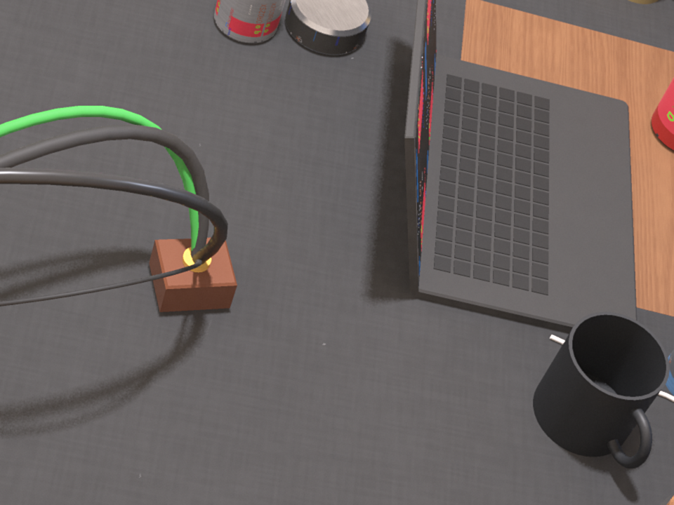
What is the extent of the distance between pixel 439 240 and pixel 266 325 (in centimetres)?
20.0

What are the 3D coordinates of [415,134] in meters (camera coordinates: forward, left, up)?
(1.314, -0.065, 0.098)

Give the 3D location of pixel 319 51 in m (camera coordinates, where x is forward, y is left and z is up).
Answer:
(1.623, 0.018, 0.205)

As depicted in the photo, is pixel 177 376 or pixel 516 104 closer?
pixel 177 376

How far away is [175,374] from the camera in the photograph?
134.0 centimetres

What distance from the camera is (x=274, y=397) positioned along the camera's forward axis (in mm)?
1350

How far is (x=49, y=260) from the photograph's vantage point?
1.383 meters

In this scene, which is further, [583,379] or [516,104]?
[516,104]

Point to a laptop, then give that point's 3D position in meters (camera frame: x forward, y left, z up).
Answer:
(515, 191), at (1.555, -0.175, 0.059)

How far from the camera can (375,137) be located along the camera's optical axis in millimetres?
1574

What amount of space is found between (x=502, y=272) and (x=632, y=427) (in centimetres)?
20.0

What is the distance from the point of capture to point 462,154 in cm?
156.9

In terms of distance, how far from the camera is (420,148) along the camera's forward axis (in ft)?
4.547

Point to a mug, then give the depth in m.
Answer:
[616, 369], 1.426 m

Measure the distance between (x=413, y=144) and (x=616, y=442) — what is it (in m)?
0.316

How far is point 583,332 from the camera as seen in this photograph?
4.557 feet

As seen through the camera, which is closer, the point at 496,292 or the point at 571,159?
the point at 496,292

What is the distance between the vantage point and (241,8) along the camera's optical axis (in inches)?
61.98

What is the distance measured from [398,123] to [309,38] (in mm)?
127
